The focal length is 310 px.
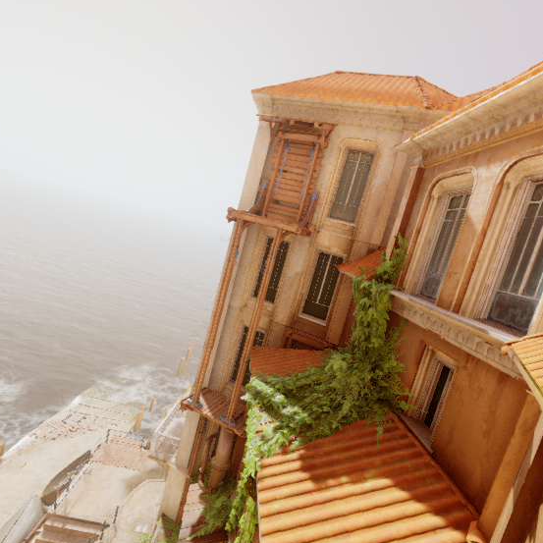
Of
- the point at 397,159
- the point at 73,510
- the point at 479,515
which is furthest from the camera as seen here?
the point at 73,510

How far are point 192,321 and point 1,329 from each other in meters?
32.5

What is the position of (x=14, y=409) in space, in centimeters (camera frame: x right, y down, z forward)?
(-2484, 1345, 3103)

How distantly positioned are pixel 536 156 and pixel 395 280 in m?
3.92

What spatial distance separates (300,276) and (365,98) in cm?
653

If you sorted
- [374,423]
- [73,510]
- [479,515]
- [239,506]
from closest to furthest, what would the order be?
[479,515] → [374,423] → [239,506] → [73,510]

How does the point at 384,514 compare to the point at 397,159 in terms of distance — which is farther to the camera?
the point at 397,159

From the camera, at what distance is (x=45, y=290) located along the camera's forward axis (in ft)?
218

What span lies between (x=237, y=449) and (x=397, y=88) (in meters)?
14.5

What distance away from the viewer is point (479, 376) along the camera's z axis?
5070 mm

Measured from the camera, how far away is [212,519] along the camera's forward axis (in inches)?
384

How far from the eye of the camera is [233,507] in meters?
9.31

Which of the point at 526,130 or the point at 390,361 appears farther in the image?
the point at 390,361

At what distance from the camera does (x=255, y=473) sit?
256 inches

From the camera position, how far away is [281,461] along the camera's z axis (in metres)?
6.05

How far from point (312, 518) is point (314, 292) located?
26.5 ft

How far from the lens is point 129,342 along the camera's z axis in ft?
172

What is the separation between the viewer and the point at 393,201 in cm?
1055

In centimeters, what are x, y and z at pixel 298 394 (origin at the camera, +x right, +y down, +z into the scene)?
(73, 324, 816)

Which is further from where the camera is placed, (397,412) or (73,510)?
(73,510)

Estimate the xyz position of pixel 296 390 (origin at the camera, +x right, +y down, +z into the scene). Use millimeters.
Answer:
(670, 3200, 8342)

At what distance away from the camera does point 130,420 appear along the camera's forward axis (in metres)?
32.1

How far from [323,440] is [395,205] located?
306 inches
